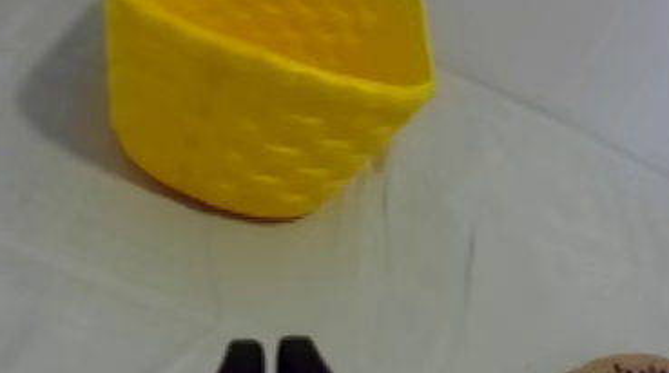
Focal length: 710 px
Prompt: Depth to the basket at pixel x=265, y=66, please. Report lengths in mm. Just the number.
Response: 344

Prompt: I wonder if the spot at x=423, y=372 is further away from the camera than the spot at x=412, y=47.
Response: No

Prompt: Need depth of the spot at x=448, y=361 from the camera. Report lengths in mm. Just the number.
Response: 403

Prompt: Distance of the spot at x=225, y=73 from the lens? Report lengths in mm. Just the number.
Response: 347

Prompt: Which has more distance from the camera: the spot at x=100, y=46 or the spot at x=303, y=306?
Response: spot at x=100, y=46

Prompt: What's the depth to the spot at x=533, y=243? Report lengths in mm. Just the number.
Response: 526

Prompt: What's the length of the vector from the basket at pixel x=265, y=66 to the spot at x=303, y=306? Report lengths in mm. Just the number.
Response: 140

